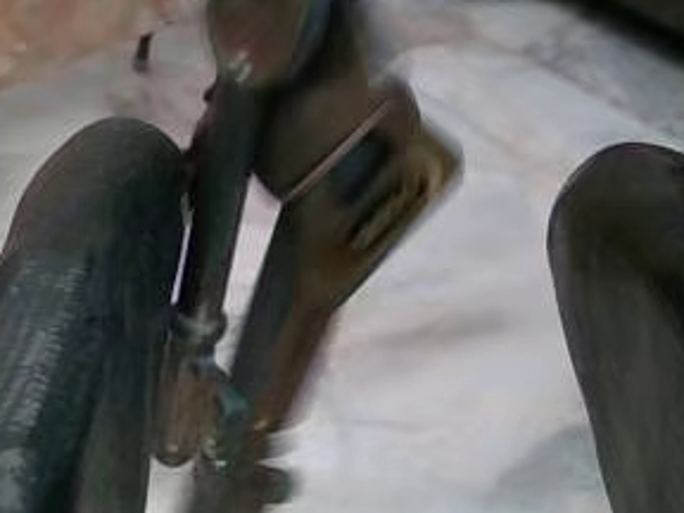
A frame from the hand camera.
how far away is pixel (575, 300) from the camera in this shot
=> Approximately 3.9 inches.
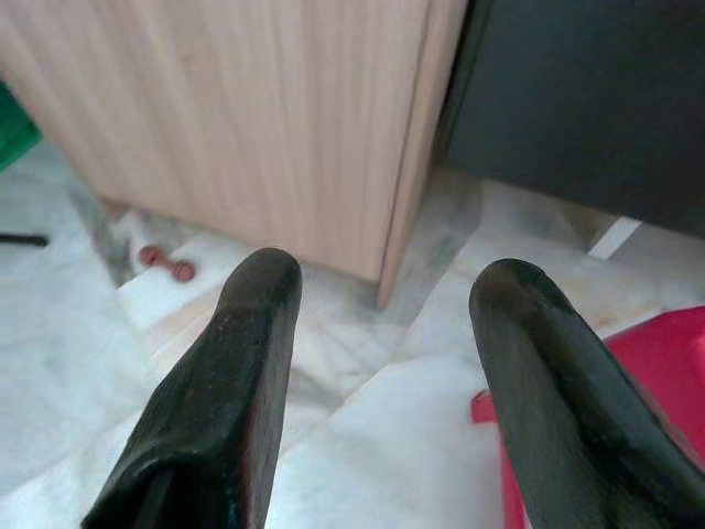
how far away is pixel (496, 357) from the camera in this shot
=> Approximately 3.6 inches.
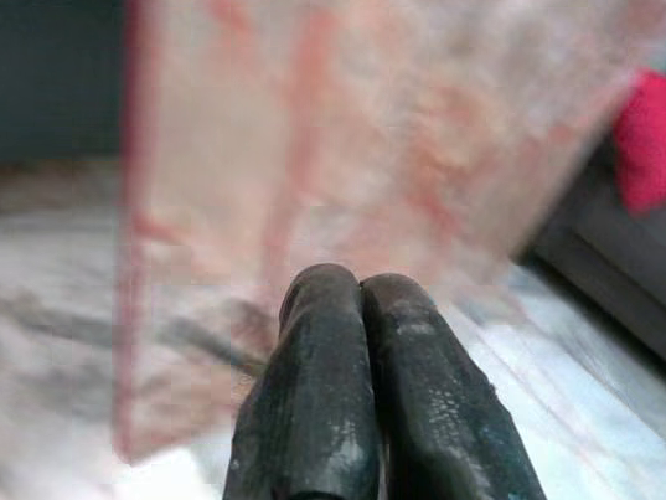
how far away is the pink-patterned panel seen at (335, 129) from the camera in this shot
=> Approximately 14.9 inches.
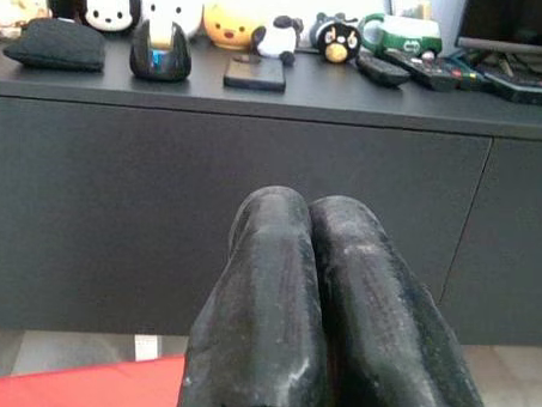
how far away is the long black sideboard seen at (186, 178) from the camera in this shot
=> Approximately 22.1 inches.
